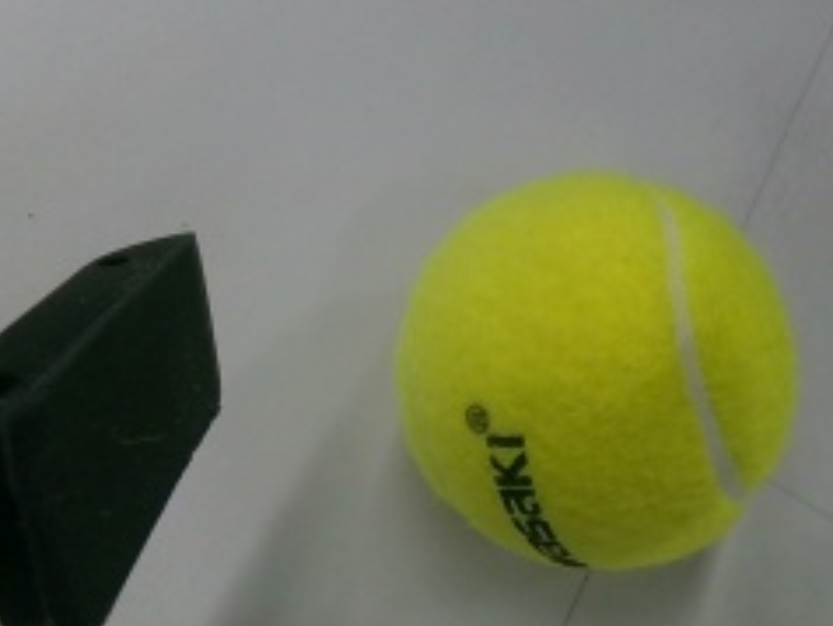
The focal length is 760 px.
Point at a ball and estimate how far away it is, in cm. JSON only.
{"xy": [596, 372], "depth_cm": 10.0}
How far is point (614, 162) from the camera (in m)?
0.200
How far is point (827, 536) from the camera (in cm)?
16.3
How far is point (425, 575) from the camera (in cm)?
14.2
